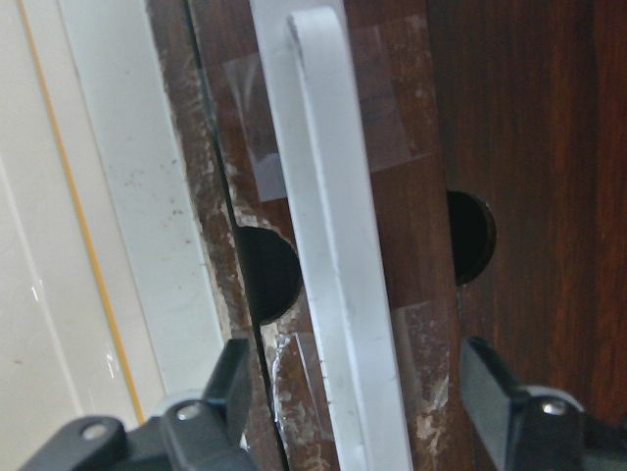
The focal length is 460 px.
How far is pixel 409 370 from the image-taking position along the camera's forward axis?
0.600 feet

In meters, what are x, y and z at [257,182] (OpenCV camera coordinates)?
(-0.022, -0.018, 0.159)

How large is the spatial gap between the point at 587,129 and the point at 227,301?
0.497 ft

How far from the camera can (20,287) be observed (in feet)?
0.550

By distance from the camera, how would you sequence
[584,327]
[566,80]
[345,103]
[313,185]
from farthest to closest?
[584,327], [566,80], [313,185], [345,103]

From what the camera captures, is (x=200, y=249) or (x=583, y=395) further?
(x=583, y=395)

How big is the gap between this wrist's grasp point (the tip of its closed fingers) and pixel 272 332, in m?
0.033

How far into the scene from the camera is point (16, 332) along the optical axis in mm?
171

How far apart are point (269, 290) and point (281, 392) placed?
41 millimetres

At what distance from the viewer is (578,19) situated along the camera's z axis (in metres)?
0.166

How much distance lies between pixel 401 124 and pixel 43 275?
141 mm

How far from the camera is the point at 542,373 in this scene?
19.7 centimetres

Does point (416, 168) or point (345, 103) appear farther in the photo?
point (416, 168)

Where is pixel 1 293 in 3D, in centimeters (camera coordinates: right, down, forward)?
(-11.7, 2.2, 16.7)

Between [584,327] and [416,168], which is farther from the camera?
[584,327]

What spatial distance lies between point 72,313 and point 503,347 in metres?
0.171

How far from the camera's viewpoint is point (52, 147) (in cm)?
15.8

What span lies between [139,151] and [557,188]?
0.158 m

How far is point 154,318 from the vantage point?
0.175 meters

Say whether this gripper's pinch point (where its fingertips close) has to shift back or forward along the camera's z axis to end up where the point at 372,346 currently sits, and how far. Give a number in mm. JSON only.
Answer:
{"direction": "back", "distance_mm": 18}

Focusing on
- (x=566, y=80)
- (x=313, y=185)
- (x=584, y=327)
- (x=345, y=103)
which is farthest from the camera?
(x=584, y=327)

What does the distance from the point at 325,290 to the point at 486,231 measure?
69mm

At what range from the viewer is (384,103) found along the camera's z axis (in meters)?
0.159

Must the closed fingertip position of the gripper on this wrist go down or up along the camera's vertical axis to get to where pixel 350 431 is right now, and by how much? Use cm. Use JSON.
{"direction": "down", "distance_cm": 3.7}

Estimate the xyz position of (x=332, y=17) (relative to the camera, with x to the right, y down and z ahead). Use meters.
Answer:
(0.003, -0.058, 0.123)

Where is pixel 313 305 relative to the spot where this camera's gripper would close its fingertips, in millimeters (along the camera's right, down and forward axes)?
(-14, -13, 6)

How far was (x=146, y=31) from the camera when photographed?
0.153 meters
